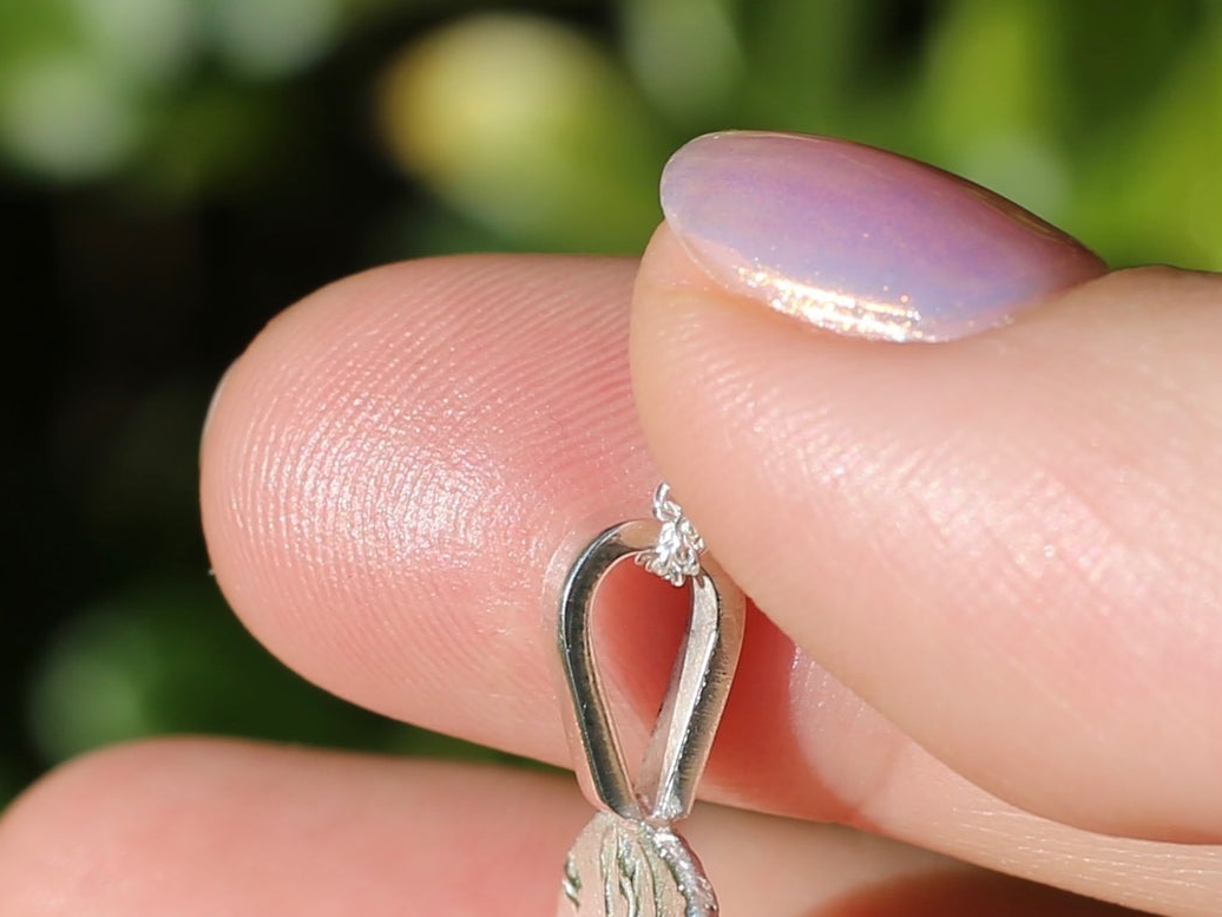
Question: Depth to the teardrop shaped bail at (685, 681), please. In centimetres, please.
Answer: 10.6

Question: Depth to point (1210, 434), please. In centimetres, please.
Answer: 9.1

Question: Depth to point (60, 882), please. In centimetres, please.
Answer: 12.1

Question: Depth to point (150, 652), please. In centimetres, please.
Answer: 14.5

Question: Depth to point (490, 174), please. In centimetres, please.
Answer: 14.9

Question: Estimate how far point (490, 174) lies from the teardrop shaped bail at (685, 681) in the physical scene. In centimetres, please.
Answer: 5.0

Question: Estimate how far point (1210, 434) lies from point (60, 882) in the physical scene. In centimetres, please.
Answer: 5.1

